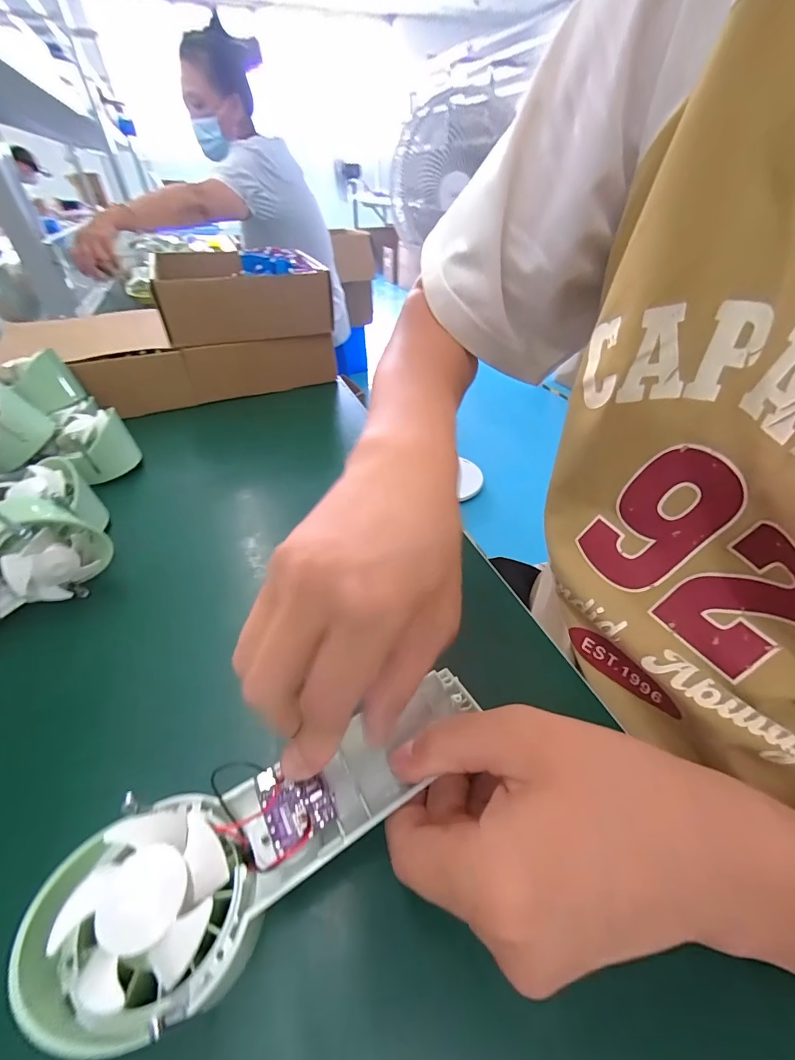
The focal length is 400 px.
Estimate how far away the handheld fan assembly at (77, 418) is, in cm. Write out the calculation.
Edge pixels: (0, 451), (141, 452)
Real size ≈ 14.2 cm
Size in the image = √((141 − 0)² + (452 − 451)²) = 141 px
Distance from the camera = focal length × real size / size in the image = 400 × 14.2 / 141 = 40.3 cm
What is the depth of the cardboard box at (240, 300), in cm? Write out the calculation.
Edge pixels: (153, 299), (331, 290)
Real size ≈ 24.8 cm
Size in the image = √((331 − 153)² + (299 − 290)²) = 178 px
Distance from the camera = focal length × real size / size in the image = 400 × 24.8 / 178 = 55.7 cm
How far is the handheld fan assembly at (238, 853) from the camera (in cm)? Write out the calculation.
Edge pixels: (57, 1058), (446, 669)
Real size ≈ 22.5 cm
Size in the image = √((446 − 57)² + (1058 − 669)²) = 550 px
Distance from the camera = focal length × real size / size in the image = 400 × 22.5 / 550 = 16.4 cm
